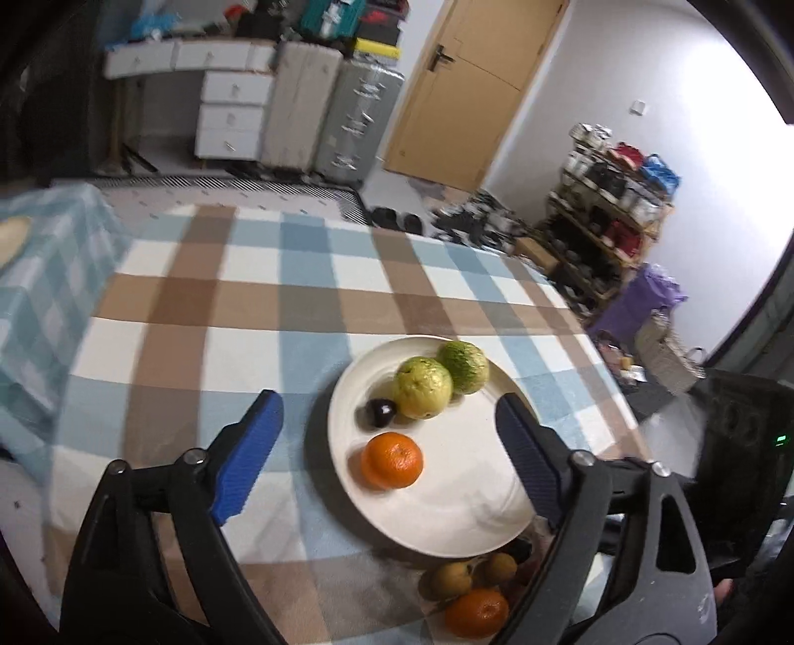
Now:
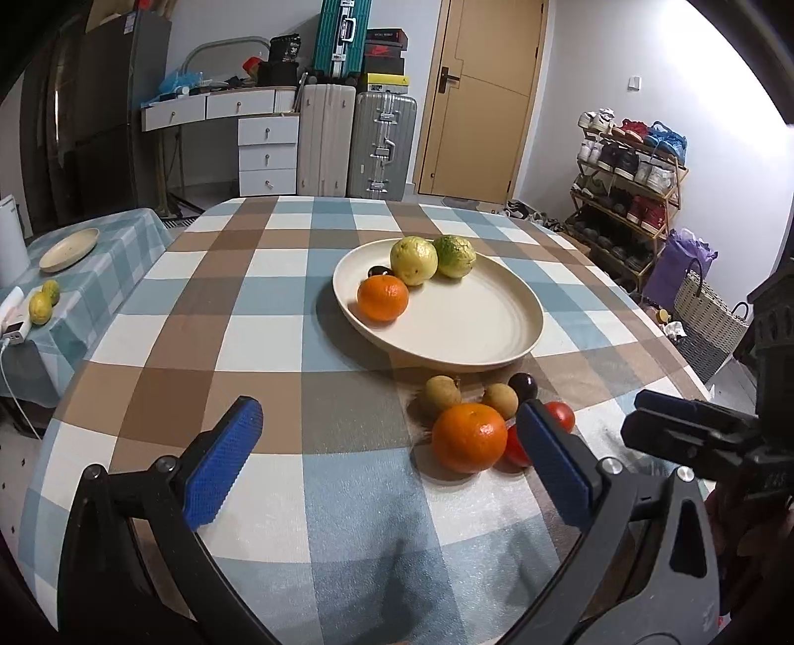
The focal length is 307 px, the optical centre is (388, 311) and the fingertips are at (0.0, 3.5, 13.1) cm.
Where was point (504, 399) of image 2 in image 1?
[506, 572]
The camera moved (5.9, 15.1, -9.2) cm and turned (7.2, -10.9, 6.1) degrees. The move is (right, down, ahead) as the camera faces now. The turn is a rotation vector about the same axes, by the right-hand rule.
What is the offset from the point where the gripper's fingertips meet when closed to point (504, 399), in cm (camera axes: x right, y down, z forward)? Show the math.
In image 1: (506, 572)
Lens distortion: too large to triangulate
Depth by eye ≈ 20.6 cm
Right of the camera ≈ 8.5 cm
Down from the camera ≈ 6.4 cm
From the fingertips = (right, down, depth) - fingertips = (8.5, 6.4, 20.6) - (0.0, 3.5, 13.1) = (8.5, 2.9, 7.5) cm
If I closed now, would that point be between the fingertips? no
